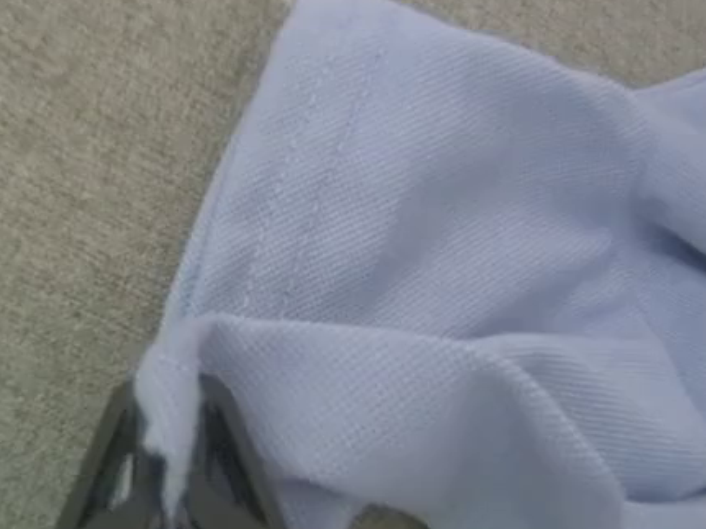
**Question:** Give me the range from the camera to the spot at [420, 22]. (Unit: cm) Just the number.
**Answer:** 15.1

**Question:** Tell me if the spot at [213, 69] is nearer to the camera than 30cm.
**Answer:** Yes

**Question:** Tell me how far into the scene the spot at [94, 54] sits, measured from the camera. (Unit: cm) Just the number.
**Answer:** 13.2

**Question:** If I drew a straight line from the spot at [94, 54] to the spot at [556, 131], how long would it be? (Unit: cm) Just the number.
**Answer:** 9.0

